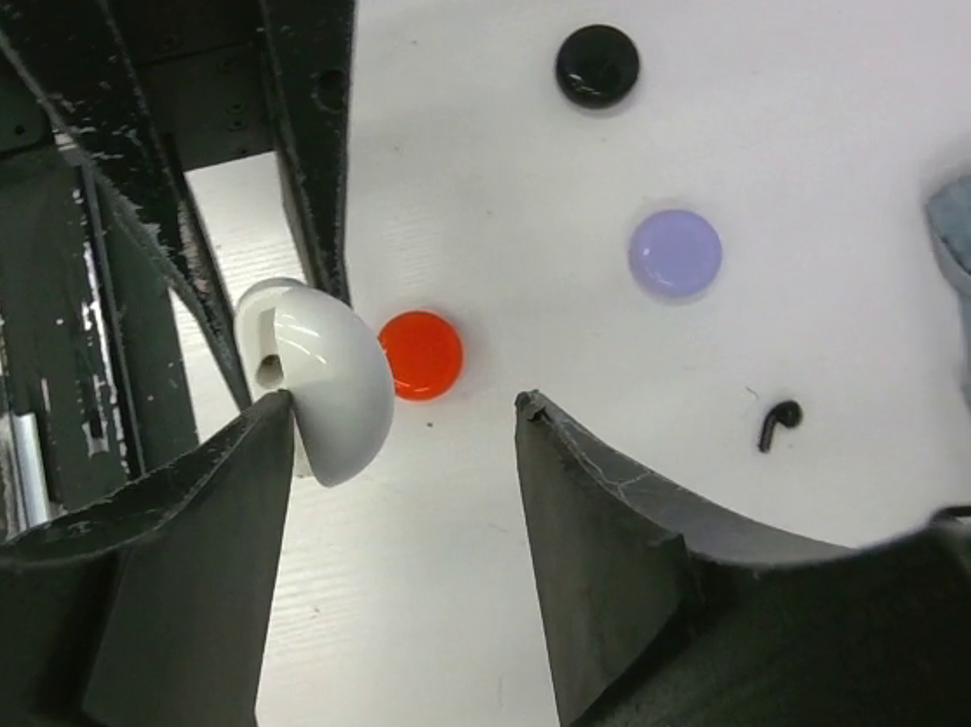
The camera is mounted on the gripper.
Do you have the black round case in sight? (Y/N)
Y
